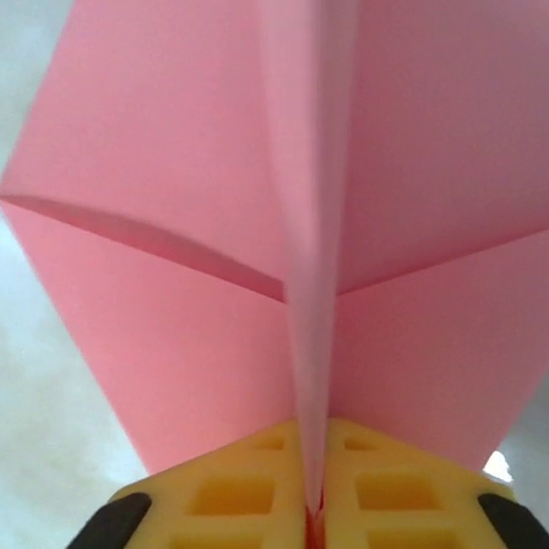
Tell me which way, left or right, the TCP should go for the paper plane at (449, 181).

Looks like right.

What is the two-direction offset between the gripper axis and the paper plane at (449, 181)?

The alignment correction needed for the paper plane at (449, 181) in the gripper frame is 2.3 cm to the right and 4.8 cm up.

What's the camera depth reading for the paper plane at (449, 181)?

The camera is 8.5 cm from the paper plane at (449, 181).

